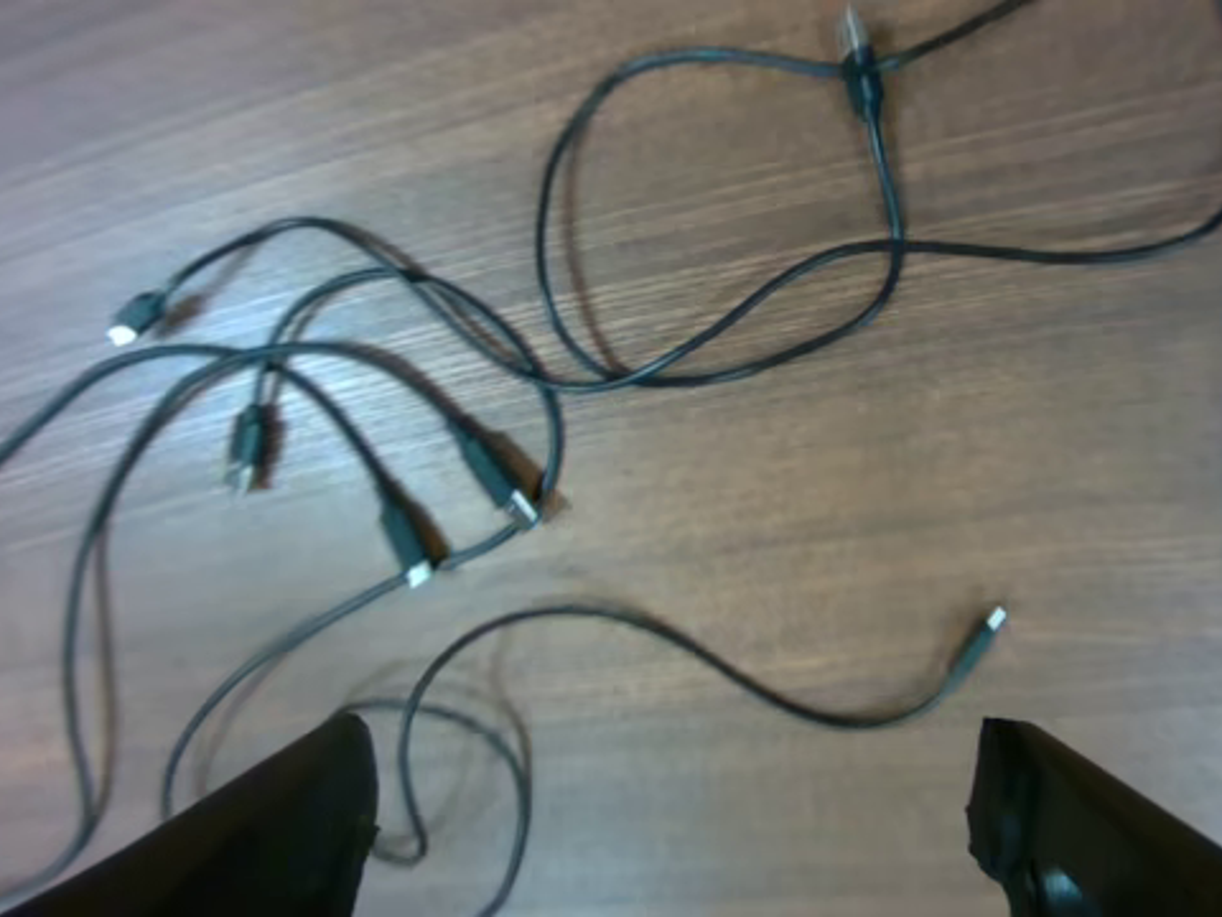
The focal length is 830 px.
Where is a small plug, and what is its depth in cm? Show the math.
Pixel: (143, 309)
Edge pixels: (109, 338), (163, 296)
Apparent size = √((163 − 109)² + (338 − 296)²) = 68 px
Real size ≈ 2.7 cm
Depth = focal length × real size / apparent size = 830 × 2.7 / 68 = 33.0 cm
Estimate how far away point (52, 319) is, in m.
0.328
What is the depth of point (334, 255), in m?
0.304
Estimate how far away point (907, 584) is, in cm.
28.6
